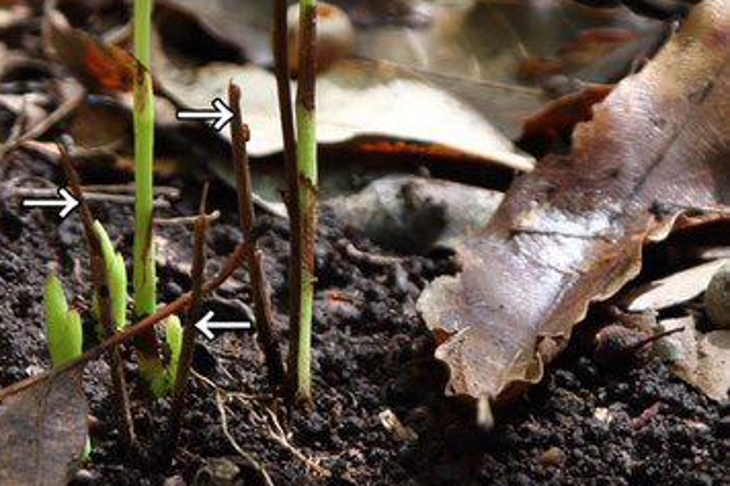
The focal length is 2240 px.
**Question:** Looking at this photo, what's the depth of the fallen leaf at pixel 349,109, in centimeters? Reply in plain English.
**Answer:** The camera is 52.4 cm from the fallen leaf at pixel 349,109.

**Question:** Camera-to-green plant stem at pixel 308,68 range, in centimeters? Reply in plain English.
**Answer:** Depth: 41.3 cm.

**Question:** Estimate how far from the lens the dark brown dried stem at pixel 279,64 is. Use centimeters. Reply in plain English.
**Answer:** Depth: 40.3 cm.

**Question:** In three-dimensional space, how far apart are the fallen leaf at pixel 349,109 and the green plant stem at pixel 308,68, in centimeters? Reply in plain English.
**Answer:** About 11.3 cm apart.

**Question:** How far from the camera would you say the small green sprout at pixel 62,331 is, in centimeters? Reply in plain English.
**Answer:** Maybe 41.3 cm.

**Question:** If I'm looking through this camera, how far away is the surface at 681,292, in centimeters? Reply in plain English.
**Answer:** About 47.1 cm from the camera.

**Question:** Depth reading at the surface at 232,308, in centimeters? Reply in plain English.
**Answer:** It's about 46.9 cm away.

